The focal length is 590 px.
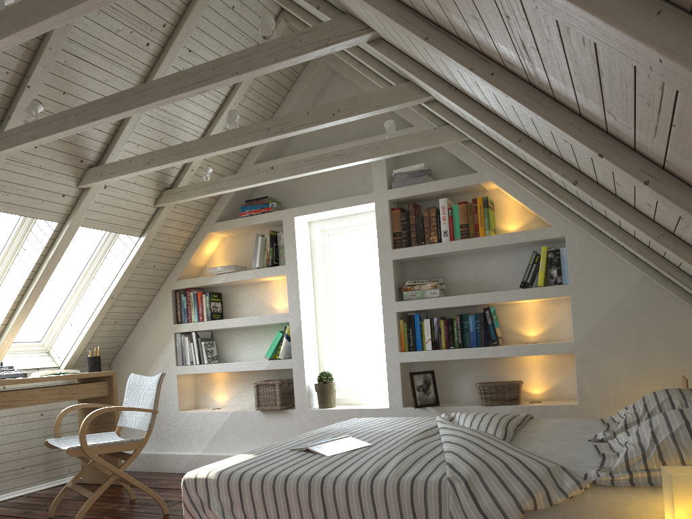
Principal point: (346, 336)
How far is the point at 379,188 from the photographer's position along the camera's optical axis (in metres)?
3.80

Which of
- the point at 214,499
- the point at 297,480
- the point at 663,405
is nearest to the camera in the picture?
the point at 297,480

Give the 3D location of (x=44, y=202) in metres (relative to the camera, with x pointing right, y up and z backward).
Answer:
(-1.68, 0.75, -3.31)

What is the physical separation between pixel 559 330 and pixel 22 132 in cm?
299

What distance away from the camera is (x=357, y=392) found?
13.8 ft

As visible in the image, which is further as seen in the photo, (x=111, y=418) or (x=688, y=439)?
(x=111, y=418)

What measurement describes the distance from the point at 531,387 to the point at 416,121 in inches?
70.1

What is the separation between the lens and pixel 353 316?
4.30 m

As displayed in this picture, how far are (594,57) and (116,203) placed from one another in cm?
340

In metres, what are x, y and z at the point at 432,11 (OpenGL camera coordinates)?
(0.17, 0.66, -1.20)

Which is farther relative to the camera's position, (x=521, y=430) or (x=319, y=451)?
(x=521, y=430)

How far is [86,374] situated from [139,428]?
2.80 ft

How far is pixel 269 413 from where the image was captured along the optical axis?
419 centimetres

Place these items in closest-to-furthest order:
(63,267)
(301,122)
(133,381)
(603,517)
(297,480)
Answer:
(603,517)
(297,480)
(301,122)
(133,381)
(63,267)

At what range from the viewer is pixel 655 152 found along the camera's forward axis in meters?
1.03

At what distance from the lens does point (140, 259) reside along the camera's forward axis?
4211 millimetres

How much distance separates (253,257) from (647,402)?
280 centimetres

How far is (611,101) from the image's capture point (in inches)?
37.2

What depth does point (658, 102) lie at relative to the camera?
0.81m

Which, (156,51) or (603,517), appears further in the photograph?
(156,51)

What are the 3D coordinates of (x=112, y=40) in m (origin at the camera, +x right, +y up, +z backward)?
(-1.15, 1.46, -2.93)

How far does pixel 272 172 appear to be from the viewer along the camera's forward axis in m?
3.52

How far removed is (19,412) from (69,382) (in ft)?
1.48
